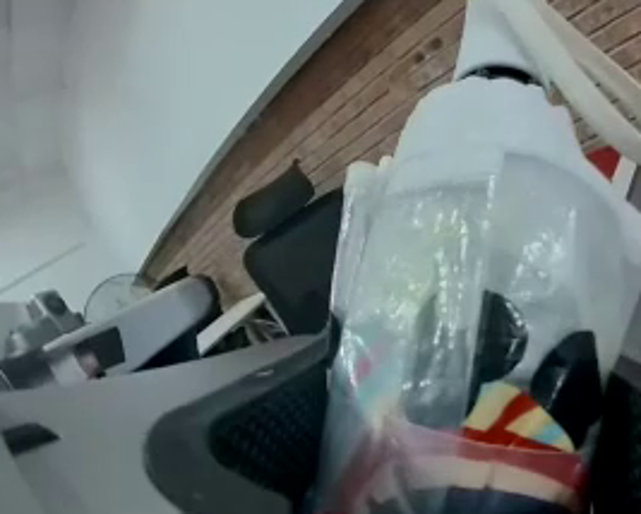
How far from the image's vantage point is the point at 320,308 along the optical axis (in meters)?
1.376

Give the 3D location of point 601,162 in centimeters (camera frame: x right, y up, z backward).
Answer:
(45.6, 14.1, -46.4)

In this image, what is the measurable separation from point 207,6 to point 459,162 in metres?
1.547

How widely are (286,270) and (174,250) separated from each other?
2.167 meters

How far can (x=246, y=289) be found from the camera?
2.622 metres

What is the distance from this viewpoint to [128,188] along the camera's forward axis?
2853mm

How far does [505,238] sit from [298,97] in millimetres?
1416

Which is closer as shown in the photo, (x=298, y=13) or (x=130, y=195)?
(x=298, y=13)

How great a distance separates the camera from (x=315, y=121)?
1.343 metres

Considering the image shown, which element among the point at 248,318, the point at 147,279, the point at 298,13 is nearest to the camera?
the point at 298,13

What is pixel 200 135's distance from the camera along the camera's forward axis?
1.701 meters

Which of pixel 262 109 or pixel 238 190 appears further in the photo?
pixel 238 190

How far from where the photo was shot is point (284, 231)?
4.513 feet

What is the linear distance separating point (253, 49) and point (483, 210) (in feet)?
4.395

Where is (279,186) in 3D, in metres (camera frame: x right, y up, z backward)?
(-0.147, 0.240, -1.305)

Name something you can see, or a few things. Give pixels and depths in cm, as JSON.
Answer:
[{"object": "folded umbrella", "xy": [478, 347], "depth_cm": 5.5}]

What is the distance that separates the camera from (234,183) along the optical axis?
1.982 meters

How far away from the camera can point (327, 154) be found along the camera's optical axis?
4.578 ft
